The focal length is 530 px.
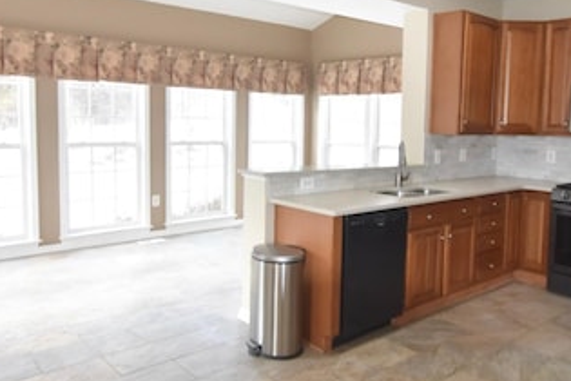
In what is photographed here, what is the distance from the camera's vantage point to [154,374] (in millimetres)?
3149

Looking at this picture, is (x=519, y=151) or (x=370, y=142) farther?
(x=370, y=142)

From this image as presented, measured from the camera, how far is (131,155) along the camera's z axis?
6.38 meters

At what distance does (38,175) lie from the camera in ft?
18.8

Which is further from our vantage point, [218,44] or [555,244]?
[218,44]

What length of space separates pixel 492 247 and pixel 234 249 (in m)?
2.84

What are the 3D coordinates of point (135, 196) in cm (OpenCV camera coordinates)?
(-173, 6, 645)

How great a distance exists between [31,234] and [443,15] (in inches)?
182

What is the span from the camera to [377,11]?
15.3 feet

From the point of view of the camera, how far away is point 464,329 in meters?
3.71

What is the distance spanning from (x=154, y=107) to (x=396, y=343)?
4166 millimetres

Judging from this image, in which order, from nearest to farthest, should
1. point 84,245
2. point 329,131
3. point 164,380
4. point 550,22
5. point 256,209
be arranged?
point 164,380 < point 256,209 < point 550,22 < point 84,245 < point 329,131

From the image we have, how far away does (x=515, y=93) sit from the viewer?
4.71 m

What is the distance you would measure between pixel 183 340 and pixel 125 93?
3567 mm

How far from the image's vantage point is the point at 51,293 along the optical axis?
15.1ft

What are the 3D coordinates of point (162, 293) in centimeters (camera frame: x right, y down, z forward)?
(-100, 84, 457)

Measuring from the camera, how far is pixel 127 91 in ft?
20.6

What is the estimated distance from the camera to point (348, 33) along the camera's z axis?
7.03m

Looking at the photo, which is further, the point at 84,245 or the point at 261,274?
the point at 84,245

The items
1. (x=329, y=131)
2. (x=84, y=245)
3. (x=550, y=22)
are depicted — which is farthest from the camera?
(x=329, y=131)

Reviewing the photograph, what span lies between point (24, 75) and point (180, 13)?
1.88 metres

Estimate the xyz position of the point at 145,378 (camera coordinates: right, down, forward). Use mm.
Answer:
(-764, 1046, 3110)

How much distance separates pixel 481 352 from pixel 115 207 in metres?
4.47
